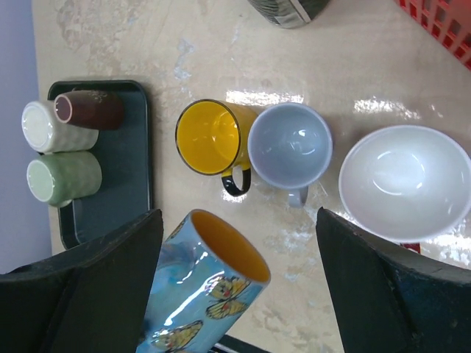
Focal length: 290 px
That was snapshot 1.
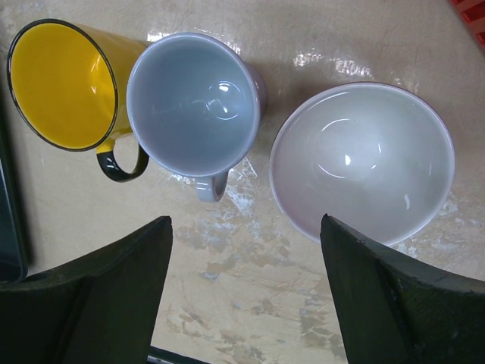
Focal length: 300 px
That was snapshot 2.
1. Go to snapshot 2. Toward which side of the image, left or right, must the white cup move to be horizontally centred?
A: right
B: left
B
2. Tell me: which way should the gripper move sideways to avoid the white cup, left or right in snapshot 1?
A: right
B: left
A
